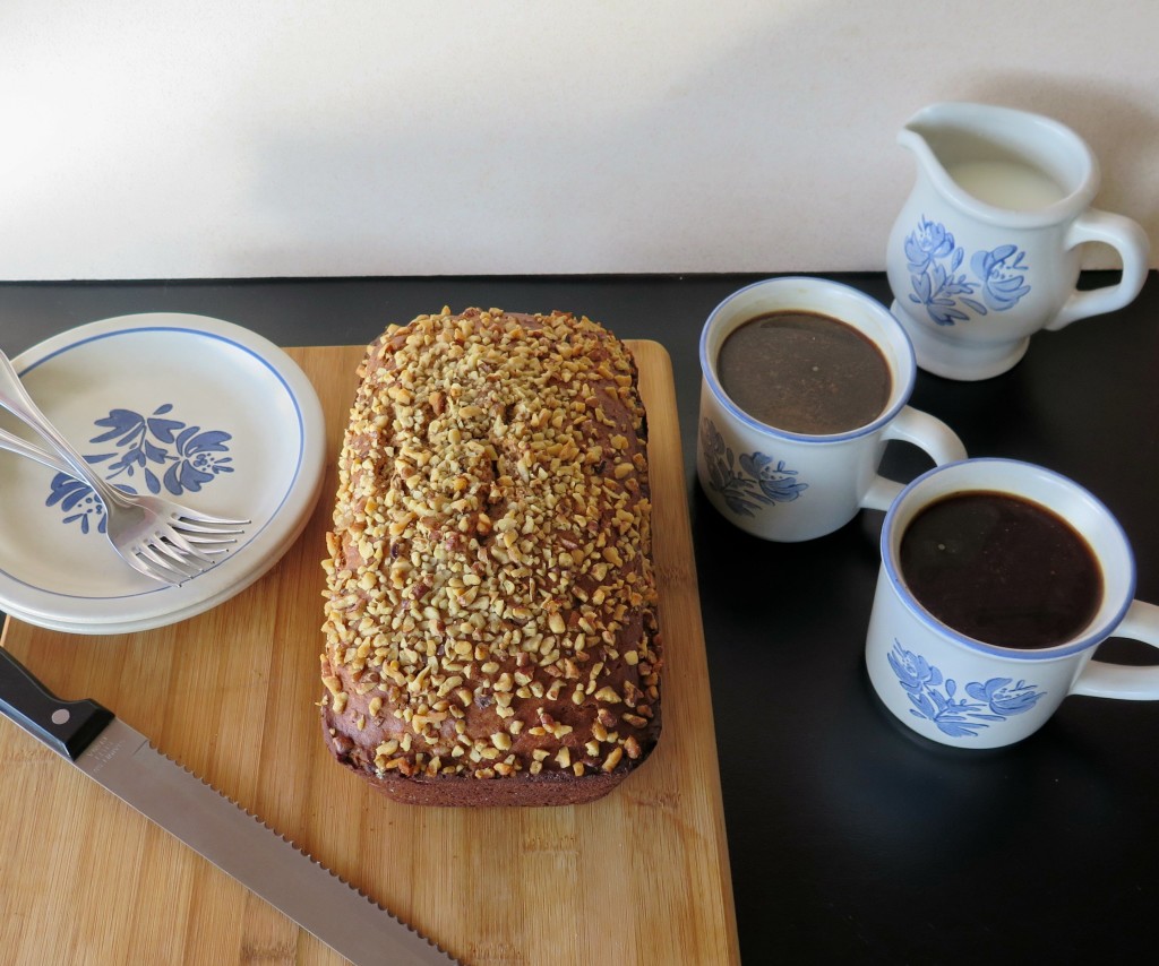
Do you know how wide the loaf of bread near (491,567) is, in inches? roughly 4.8in
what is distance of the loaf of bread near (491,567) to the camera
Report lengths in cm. roughly 59.0cm
